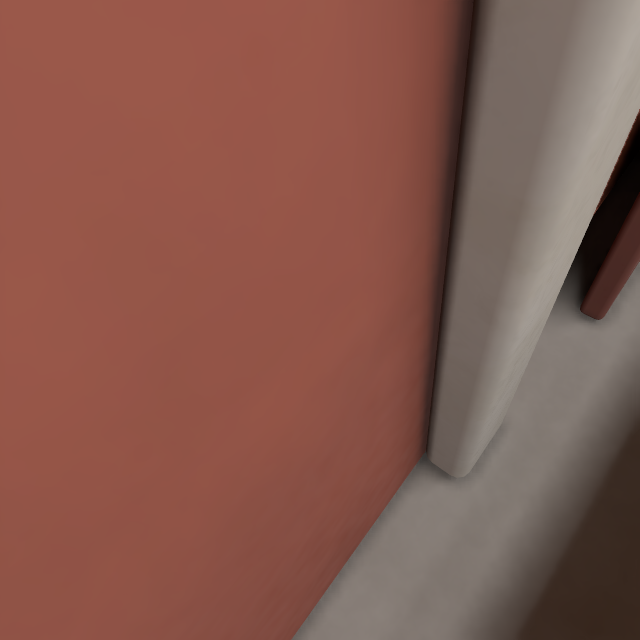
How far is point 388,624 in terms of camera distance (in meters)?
1.364

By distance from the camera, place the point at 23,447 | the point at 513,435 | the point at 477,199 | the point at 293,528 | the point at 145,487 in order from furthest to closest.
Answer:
the point at 513,435, the point at 293,528, the point at 477,199, the point at 145,487, the point at 23,447

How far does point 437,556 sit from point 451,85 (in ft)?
4.217

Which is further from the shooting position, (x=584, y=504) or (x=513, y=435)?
(x=513, y=435)

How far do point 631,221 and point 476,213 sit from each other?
0.975 metres

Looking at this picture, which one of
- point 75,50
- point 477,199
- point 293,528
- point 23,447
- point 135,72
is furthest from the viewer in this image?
point 293,528

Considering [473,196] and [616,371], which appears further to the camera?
[616,371]

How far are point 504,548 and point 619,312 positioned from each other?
881 millimetres

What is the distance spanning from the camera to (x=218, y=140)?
1.043 ft

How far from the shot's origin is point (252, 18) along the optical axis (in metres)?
0.293

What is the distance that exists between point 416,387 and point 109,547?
0.729 metres

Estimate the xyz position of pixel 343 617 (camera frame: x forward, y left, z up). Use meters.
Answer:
(1.387, -0.063, -0.795)

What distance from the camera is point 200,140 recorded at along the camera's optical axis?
0.307 metres

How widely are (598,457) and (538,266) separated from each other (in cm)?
110.6

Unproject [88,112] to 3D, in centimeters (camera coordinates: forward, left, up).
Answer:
(24.6, 11.0, 9.8)

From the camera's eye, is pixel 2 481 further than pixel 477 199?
No

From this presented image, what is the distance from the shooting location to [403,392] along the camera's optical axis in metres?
1.002

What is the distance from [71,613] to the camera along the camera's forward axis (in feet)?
1.489

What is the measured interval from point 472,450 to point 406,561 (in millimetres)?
399

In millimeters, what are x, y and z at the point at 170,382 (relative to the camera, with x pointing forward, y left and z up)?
(401, 115, -48)

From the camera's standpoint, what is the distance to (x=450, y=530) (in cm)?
146.3

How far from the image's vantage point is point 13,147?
0.746ft

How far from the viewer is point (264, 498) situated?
69.0 centimetres
